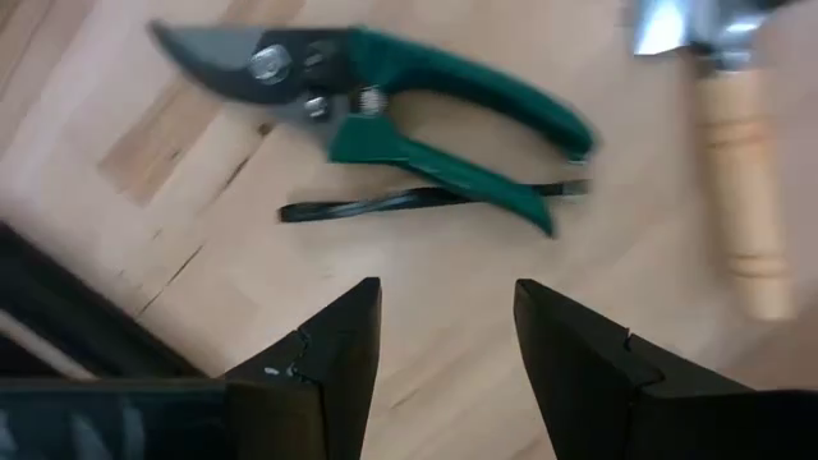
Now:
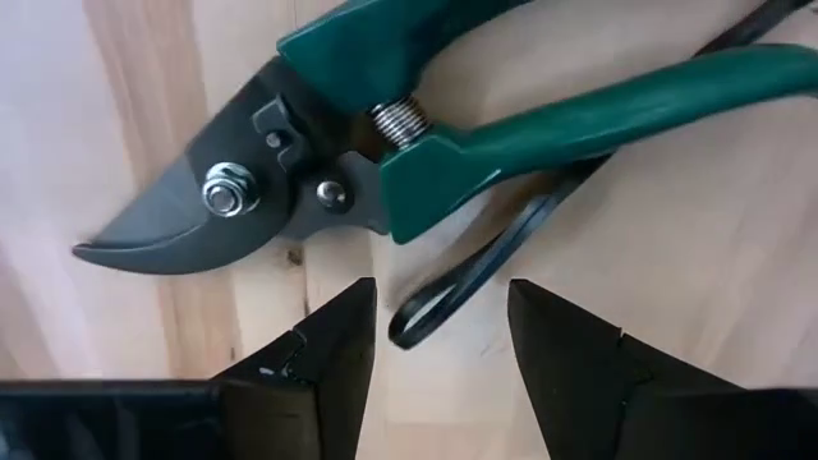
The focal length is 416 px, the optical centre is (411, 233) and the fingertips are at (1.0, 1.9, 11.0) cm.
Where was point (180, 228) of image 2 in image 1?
[223, 60]
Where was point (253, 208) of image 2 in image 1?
[274, 83]
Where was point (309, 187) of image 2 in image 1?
[307, 95]
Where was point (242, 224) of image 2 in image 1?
[256, 86]
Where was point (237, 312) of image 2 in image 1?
[202, 133]
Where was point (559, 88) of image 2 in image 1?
[454, 150]
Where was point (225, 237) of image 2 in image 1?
[243, 85]
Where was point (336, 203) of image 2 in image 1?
[311, 115]
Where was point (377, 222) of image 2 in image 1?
[323, 142]
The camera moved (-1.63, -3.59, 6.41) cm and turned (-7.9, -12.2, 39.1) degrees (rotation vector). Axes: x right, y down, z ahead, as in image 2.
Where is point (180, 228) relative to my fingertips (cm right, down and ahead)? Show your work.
In image 1: (223, 60)
Lens distortion: small
With the camera's turn undone = (223, 60) rotated by (7.9, 12.2, -39.1) degrees = (231, 138)
Shift in y = 138 − 228 = -90 px
Pixels from centre = 138 − 233 = -95 px
Depth = (focal length × move down − pixels from centre × move ahead) ÷ shift = (416 × (-3.59) − (-95) × 6.41) ÷ (-90) = (-1493.44 − (-608.95)) ÷ (-90) = -884.49 ÷ (-90) = 9.8 cm
Right of the camera = (x − centre x) × depth ÷ focal length = (180 − 411) × 9.8 ÷ 416 = -5.4 cm
Down from the camera = (y − centre y) × depth ÷ focal length = (228 − 233) × 9.8 ÷ 416 = -0.1 cm
From the fingertips = (right, down, depth) − fingertips = (-5.4, -0.1, 9.8) − (1.0, 1.9, 11.0) = (-6.4, -2.0, -1.2) cm
Between the fingers? no
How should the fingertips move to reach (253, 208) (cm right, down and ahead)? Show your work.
In image 1: (274, 83)
Lens distortion: small
With the camera's turn undone = (274, 83) rotated by (7.9, 12.2, -39.1) degrees = (278, 123)
Shift in y = 123 − 208 = -85 px
Pixels from centre = 123 − 233 = -110 px
Depth = (focal length × move down − pixels from centre × move ahead) ÷ shift = (416 × (-3.59) − (-110) × 6.41) ÷ (-85) = (-1493.44 − (-705.1)) ÷ (-85) = -788.34 ÷ (-85) = 9.3 cm
Right of the camera = (x − centre x) × depth ÷ focal length = (253 − 411) × 9.3 ÷ 416 = -3.5 cm
Down from the camera = (y − centre y) × depth ÷ focal length = (208 − 233) × 9.3 ÷ 416 = -0.6 cm
From the fingertips = (right, down, depth) − fingertips = (-3.5, -0.6, 9.3) − (1.0, 1.9, 11.0) = (-4.5, -2.5, -1.7) cm
Between the fingers? no
